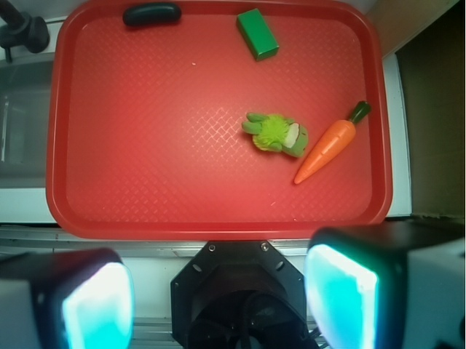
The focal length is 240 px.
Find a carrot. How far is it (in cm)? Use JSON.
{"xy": [328, 150], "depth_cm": 27.1}
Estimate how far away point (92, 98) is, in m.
0.290
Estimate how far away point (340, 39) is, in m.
0.300
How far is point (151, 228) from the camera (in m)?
0.276
